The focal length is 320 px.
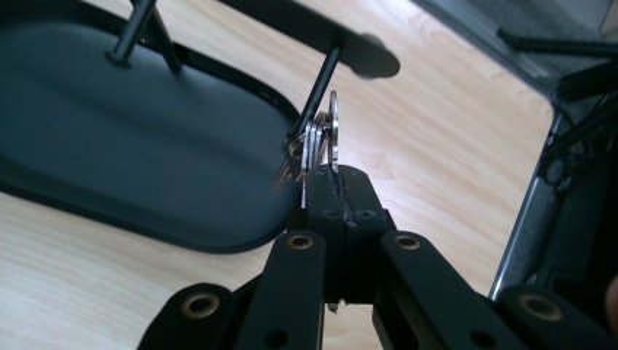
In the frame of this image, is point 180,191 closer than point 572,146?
Yes

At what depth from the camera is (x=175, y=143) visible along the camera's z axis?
0.918 ft

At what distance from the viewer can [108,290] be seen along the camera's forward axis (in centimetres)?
26.3

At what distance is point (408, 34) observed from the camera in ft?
1.139

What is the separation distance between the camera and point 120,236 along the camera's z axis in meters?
0.267

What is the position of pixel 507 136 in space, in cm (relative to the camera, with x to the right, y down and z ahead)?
(24.0, -4.7, 37.7)

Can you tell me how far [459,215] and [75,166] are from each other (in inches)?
14.95

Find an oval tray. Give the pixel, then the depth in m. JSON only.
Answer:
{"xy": [133, 139], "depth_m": 0.271}

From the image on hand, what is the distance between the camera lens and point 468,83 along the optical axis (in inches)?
14.38

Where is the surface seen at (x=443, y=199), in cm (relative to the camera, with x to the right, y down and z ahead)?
(15.1, 2.6, 35.1)

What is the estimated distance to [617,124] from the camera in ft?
3.635

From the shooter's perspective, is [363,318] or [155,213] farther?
[363,318]

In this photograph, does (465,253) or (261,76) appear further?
(465,253)

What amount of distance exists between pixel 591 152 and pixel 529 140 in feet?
3.742

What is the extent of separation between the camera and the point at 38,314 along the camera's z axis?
0.820 ft

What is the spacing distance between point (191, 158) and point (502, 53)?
1.322m

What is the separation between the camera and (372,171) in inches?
12.97

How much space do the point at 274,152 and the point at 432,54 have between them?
0.212 meters
